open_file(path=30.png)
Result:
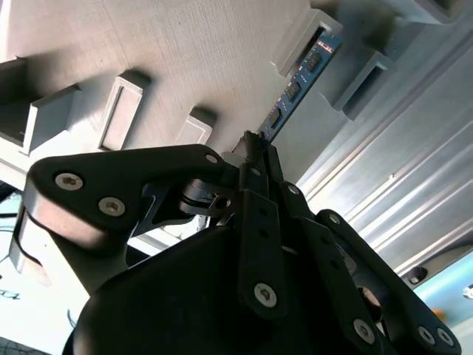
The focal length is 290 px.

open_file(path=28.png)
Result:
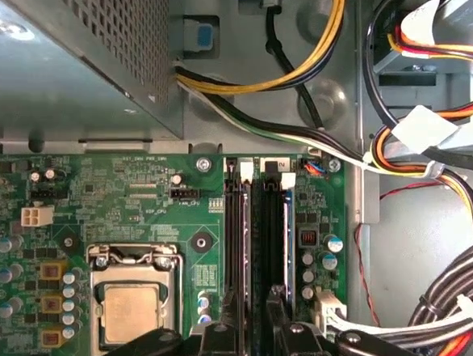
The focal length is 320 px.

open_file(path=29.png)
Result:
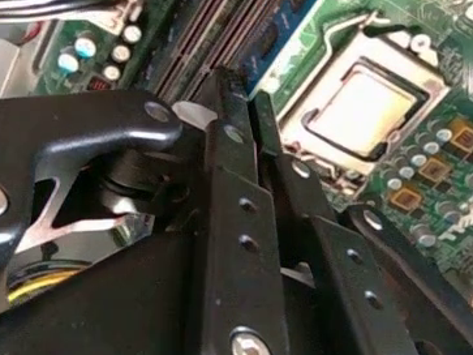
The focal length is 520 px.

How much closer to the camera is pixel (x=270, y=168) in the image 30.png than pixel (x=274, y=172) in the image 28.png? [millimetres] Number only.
24
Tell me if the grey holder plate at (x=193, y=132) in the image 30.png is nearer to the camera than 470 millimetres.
yep
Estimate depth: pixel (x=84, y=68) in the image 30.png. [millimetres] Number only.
180
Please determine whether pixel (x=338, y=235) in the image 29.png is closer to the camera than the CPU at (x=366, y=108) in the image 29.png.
yep
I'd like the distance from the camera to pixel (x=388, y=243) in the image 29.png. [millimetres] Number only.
119
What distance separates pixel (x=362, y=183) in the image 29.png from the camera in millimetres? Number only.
234
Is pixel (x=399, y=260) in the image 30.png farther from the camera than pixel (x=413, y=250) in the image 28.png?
yep
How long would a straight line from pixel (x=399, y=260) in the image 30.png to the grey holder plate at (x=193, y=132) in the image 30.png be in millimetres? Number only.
209
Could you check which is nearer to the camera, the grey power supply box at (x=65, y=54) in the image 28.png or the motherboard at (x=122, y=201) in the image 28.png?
grey power supply box
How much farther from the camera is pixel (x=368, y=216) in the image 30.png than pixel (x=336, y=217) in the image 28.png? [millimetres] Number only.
52
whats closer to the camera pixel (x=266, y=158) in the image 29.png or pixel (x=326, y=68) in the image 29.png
pixel (x=266, y=158) in the image 29.png
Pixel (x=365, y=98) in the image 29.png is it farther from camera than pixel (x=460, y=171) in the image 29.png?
nope
